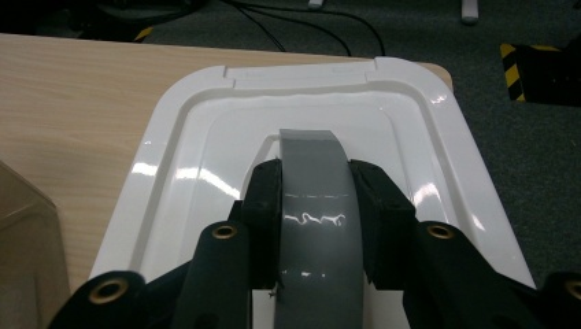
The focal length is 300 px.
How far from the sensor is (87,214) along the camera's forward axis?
281mm

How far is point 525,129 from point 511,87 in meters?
0.208

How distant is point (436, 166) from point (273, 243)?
142mm

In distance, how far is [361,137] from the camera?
0.196 m

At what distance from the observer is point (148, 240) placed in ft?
0.556

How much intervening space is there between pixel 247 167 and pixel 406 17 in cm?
160.3

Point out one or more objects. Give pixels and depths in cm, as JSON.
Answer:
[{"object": "grey curved handle", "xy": [315, 199], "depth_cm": 9.0}, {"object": "white glossy rectangular plastic lid", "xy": [199, 144], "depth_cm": 20.4}]

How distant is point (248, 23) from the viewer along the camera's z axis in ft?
5.046

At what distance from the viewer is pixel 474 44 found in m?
1.336

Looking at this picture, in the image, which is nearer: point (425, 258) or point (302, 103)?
point (425, 258)

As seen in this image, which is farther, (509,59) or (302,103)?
(509,59)

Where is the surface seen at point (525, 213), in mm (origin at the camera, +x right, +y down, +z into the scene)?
(730, 152, 916)

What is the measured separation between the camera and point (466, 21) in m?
1.405

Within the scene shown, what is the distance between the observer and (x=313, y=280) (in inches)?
3.14

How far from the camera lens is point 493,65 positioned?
1256mm

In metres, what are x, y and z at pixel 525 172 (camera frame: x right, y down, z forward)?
(0.788, 0.027, 0.989)

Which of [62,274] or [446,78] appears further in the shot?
[446,78]

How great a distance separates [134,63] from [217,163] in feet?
0.974
